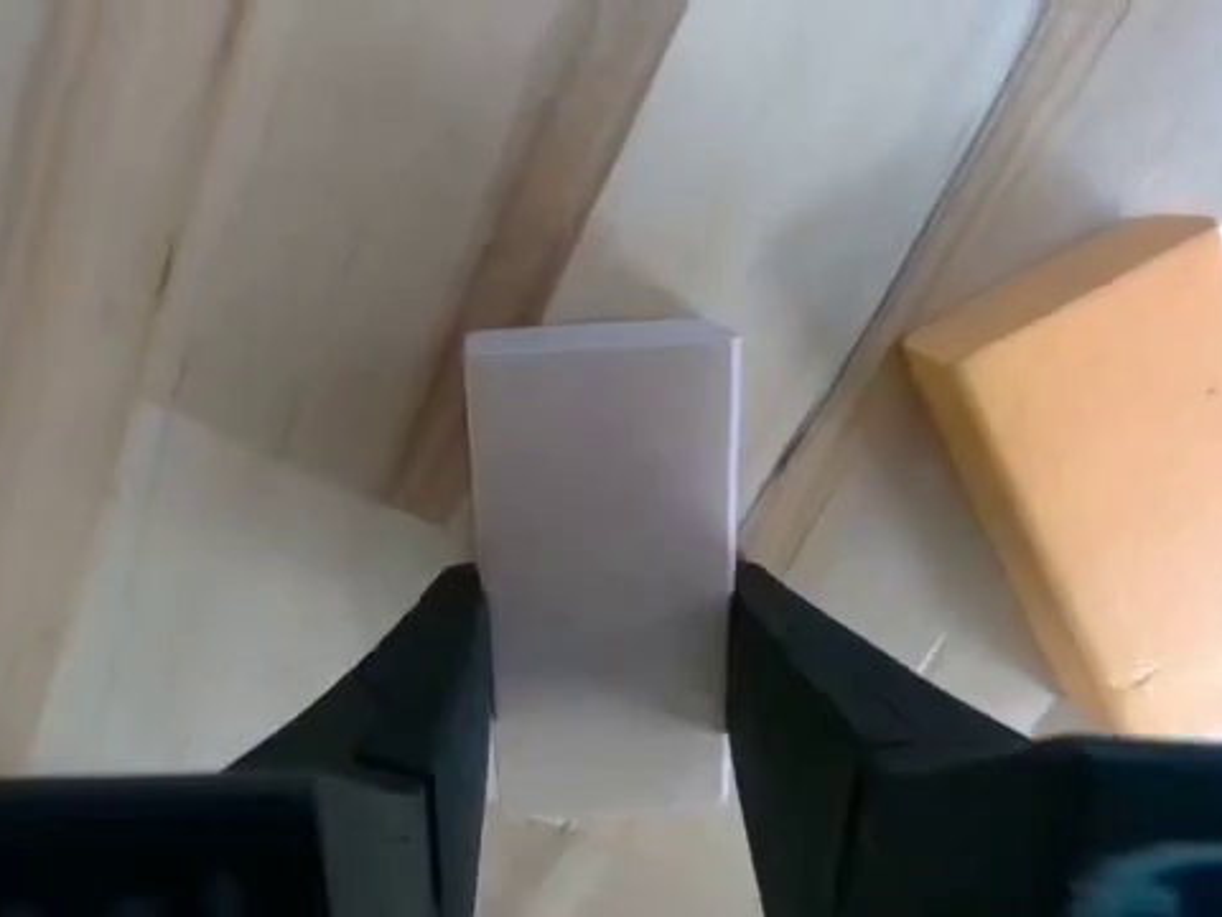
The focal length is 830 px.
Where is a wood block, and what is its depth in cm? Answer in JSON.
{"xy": [599, 398], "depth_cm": 9.1}
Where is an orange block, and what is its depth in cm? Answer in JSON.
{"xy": [1093, 373], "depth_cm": 9.1}
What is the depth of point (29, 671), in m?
0.12
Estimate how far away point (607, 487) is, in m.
0.09
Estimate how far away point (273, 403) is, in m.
0.11
